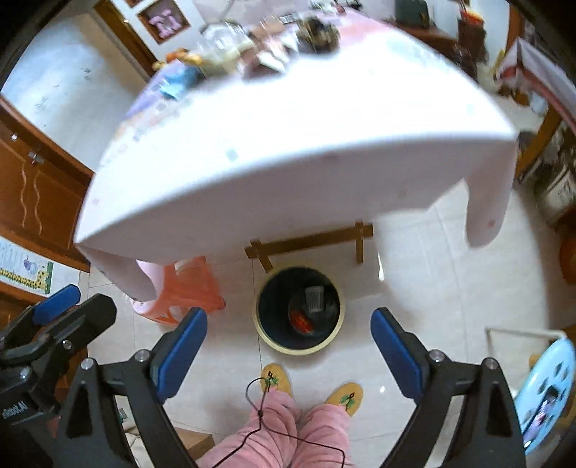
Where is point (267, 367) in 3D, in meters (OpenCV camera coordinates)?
(-0.077, 0.433, 0.712)

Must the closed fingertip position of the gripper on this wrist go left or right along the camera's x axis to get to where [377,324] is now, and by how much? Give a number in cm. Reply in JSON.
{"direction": "right", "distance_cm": 4.3}

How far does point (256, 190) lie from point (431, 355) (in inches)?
7.41

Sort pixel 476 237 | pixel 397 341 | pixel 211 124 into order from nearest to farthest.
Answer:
pixel 397 341, pixel 211 124, pixel 476 237

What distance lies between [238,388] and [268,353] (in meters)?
0.203

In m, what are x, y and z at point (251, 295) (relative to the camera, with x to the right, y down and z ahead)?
(-0.146, 0.186, 0.838)

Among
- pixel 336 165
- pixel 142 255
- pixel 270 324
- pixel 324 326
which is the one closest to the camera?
pixel 336 165

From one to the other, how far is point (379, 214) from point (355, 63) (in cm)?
20.9

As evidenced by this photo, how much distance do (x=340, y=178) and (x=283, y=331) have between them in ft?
1.852

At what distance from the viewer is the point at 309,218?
274 millimetres

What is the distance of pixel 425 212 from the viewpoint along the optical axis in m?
0.749

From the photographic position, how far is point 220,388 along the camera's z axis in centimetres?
74.0

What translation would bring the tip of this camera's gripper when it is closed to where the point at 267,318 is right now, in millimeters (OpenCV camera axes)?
(-62, 165, 474)

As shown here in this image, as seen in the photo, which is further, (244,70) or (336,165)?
(244,70)

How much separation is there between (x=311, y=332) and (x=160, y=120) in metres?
0.717

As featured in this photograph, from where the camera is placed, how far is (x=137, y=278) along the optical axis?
40.8 cm

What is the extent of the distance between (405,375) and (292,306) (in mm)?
693

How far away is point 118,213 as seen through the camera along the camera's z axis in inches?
8.58

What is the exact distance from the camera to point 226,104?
0.730 ft

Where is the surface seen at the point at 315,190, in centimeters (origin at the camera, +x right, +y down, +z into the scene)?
(2.6, -5.6, 21.2)

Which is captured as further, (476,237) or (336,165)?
(476,237)

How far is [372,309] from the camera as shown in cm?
70.3

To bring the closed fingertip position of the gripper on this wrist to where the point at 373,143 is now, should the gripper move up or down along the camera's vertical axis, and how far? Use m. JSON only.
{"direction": "up", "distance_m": 0.121}

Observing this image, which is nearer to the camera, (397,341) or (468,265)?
(397,341)

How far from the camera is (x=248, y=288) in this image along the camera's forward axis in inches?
33.46

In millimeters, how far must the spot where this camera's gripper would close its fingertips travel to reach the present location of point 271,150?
128

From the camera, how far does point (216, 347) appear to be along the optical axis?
805 mm
